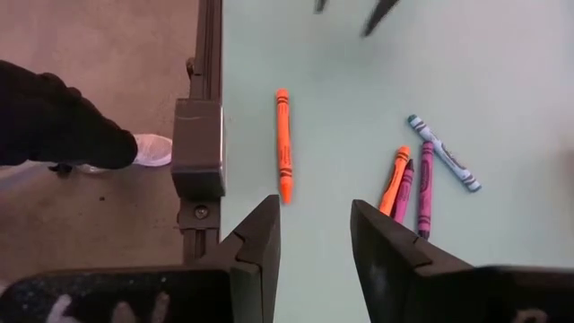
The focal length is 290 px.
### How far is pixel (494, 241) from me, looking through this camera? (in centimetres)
23.0 cm.

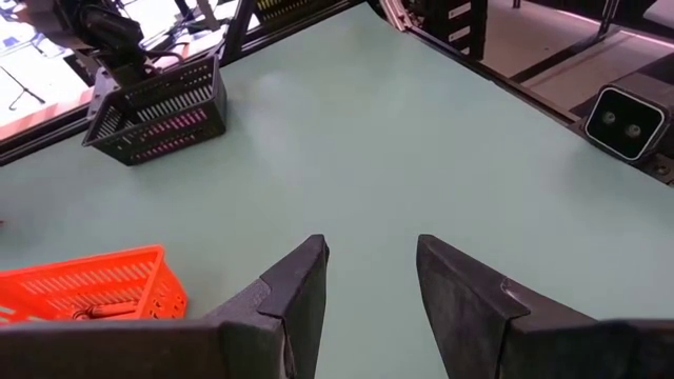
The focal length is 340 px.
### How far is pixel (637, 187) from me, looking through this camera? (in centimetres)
23.7 cm.

